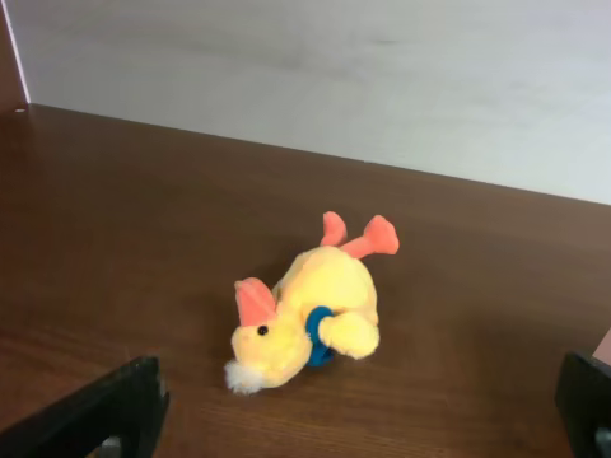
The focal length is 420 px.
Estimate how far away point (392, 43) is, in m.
0.543
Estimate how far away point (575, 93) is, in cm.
54.8
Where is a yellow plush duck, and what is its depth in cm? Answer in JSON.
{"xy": [311, 318], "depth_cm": 26.8}
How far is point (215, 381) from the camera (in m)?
0.270
